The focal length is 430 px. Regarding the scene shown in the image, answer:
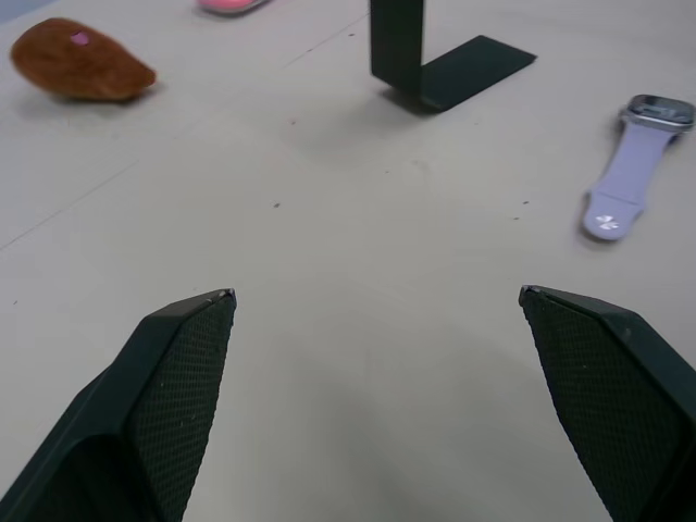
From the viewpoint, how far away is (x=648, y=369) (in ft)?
0.205

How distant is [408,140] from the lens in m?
0.283

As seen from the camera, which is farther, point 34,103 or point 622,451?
point 34,103

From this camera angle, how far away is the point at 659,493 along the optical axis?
2.35 inches

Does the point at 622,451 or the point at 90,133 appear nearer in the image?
the point at 622,451

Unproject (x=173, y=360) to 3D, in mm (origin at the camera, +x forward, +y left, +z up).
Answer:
(68, 27, -16)

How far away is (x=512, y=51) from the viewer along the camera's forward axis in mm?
331

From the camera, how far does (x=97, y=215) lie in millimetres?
285

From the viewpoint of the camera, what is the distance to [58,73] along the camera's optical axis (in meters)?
0.342

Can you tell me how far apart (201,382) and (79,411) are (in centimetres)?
2.4

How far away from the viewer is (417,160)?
10.58 inches

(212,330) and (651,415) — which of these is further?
(212,330)

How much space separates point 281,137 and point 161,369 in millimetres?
263

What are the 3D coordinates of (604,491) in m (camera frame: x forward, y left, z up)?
(0.071, -0.045, -0.040)

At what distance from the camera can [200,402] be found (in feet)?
0.259

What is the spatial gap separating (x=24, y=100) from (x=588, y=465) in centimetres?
51.7

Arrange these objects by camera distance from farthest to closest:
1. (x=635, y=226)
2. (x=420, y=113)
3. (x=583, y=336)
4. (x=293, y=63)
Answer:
(x=293, y=63) → (x=420, y=113) → (x=635, y=226) → (x=583, y=336)

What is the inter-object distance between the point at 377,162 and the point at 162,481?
0.771 feet

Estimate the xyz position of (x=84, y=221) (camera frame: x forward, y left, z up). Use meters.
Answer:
(0.283, 0.172, 0.025)

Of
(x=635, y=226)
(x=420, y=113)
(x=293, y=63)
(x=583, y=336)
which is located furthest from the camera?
(x=293, y=63)

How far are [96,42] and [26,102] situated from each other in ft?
0.380

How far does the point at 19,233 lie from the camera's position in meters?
0.285

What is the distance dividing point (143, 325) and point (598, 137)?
0.280 m
